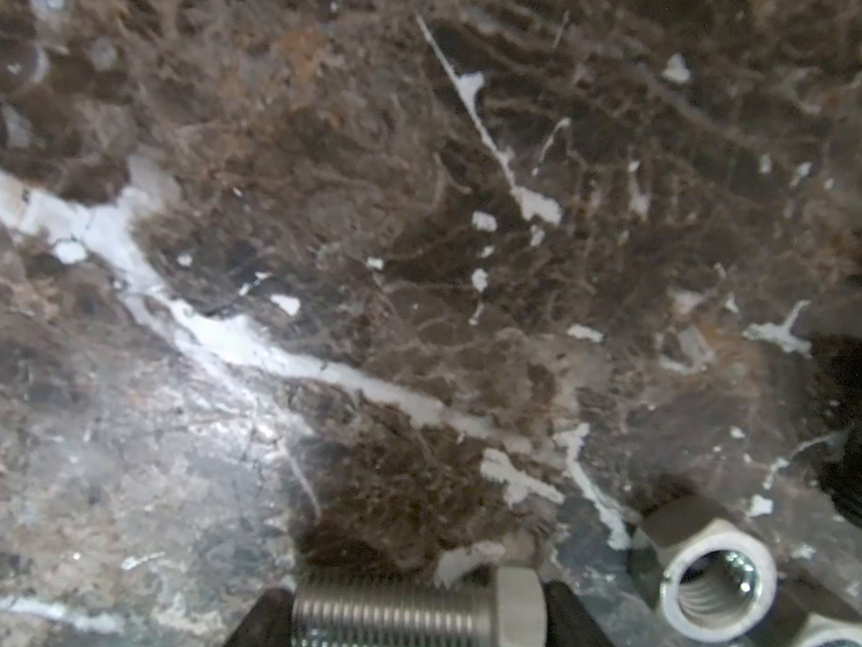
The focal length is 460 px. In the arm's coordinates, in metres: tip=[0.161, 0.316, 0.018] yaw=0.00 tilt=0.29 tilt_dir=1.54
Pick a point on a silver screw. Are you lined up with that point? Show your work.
Silver screw: at (379, 626)
Spot straight below the gripper: (419, 611)
Error right in the picture ≈ -0.008 m
Error up in the picture ≈ 0.001 m
Picture right, in the arm's axes = (cos(yaw), sin(yaw)) = (cos(0.00), sin(0.00)) = (1.000, 0.000)
Picture up, in the arm's axes = (-sin(yaw), cos(yaw)) = (0.000, 1.000)
Move = error right · picture right + error up · picture up = -0.008 · (1.000, 0.000) + 0.001 · (0.000, 1.000) = (-0.008, 0.001) m
Goal = tip + move = (0.161, 0.316) + (-0.008, 0.001) = (0.153, 0.317) m
Distance to move = √((-0.008)² + 0.001²) = 0.008 m
Lined up (within 0.02 m)? 0.008 < 0.02, so yes
